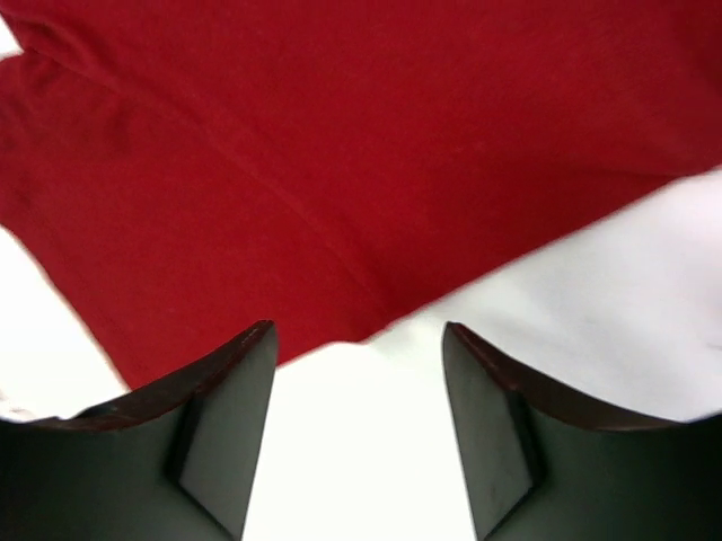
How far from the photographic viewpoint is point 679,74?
0.16 m

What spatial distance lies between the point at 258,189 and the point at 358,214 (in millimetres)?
49

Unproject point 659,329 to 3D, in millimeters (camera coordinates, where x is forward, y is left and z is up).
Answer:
(195, -134, -27)

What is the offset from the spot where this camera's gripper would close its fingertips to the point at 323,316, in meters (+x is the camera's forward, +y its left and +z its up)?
(0.077, 0.017, -0.003)

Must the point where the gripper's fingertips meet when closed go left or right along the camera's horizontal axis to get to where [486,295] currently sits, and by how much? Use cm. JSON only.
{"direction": "right", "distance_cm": 6.0}

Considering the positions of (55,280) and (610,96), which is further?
(55,280)

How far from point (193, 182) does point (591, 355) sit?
207mm

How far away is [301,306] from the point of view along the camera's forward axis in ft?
0.74

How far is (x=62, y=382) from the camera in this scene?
285 millimetres

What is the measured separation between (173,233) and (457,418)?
17.1 centimetres

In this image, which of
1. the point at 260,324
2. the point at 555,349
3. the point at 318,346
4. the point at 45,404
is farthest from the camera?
the point at 45,404

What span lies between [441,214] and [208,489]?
0.14 metres

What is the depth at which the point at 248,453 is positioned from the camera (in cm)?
11.7

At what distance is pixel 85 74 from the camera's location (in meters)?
0.21

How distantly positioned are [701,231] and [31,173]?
0.32 metres

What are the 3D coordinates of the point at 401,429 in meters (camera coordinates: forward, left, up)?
(0.240, -0.024, -0.088)

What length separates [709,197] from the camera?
17.5 centimetres

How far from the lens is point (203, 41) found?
0.640ft

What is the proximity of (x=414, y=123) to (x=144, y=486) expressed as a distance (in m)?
0.17

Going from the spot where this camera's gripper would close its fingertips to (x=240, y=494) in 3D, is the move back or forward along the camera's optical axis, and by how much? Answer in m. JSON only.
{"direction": "back", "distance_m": 0.039}

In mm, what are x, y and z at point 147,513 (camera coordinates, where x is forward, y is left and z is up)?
(66, 31, -37)

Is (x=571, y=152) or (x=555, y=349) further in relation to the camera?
(x=555, y=349)

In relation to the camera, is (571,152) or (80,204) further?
(80,204)

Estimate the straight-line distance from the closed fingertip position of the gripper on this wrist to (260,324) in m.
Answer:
0.03

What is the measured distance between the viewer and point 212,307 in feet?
0.78

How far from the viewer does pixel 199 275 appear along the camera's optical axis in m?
0.23

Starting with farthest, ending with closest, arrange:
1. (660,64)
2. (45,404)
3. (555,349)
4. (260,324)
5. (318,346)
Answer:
(45,404), (318,346), (555,349), (660,64), (260,324)
